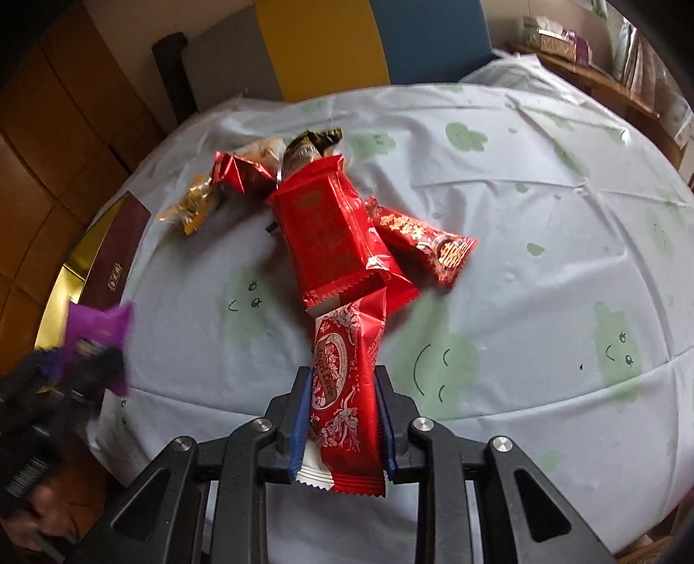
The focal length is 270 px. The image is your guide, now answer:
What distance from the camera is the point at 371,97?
297 mm

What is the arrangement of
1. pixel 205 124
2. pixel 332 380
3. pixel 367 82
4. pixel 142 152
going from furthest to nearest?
pixel 142 152 > pixel 367 82 > pixel 205 124 > pixel 332 380

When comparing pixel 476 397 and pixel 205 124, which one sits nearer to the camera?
pixel 476 397

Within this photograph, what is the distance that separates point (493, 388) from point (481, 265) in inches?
2.81

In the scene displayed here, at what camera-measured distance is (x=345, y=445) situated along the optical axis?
87mm

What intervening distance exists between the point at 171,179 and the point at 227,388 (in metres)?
0.381

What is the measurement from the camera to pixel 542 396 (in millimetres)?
97

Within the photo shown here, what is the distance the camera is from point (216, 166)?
192 millimetres

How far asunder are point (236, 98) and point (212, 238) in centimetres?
79.1

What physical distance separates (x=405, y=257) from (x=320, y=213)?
0.055 meters

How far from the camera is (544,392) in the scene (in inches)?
3.83

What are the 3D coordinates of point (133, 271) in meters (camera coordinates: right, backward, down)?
(-0.243, -0.241, -0.036)

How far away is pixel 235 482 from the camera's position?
0.172 feet

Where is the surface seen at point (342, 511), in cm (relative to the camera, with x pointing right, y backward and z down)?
(0.1, -9.5, 9.6)

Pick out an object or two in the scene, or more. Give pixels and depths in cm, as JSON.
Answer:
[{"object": "dark wrapper", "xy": [310, 143], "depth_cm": 18.3}, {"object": "smaller red packet", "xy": [423, 241], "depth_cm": 14.1}, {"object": "maroon lid", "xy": [115, 260], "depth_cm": 22.1}, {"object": "large red packet", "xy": [329, 234], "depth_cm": 14.3}, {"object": "yellow packet", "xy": [195, 203], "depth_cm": 20.0}]

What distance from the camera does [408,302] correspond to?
0.458ft

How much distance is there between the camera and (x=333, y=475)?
0.087 metres

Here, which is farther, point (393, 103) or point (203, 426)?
point (393, 103)
